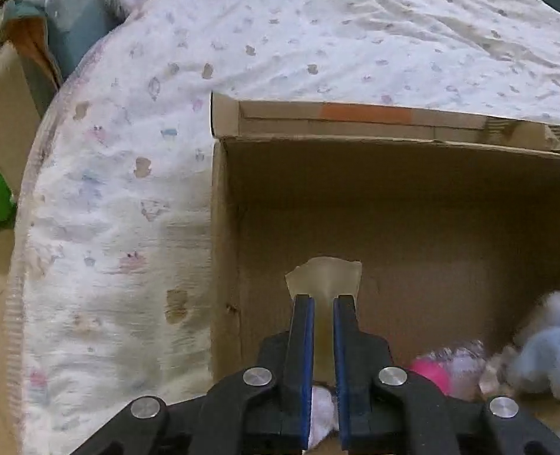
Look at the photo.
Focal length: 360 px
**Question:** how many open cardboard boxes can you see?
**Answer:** There is one open cardboard box.

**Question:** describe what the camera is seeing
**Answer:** A dark gripper reaches over an open brown cardboard box with a few soft-looking white and pink items in it, set on a white printed fabric.

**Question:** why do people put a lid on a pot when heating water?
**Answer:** A lid traps heat and steam, so the water boils faster.

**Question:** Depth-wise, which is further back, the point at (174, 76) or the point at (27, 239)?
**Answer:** The point at (174, 76) sits farther back.

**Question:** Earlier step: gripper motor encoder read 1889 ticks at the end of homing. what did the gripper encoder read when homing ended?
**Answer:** It read 1889 ticks.

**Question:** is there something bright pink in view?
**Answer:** Yes, there's a bright pink item near the bottom, right of the gripper.

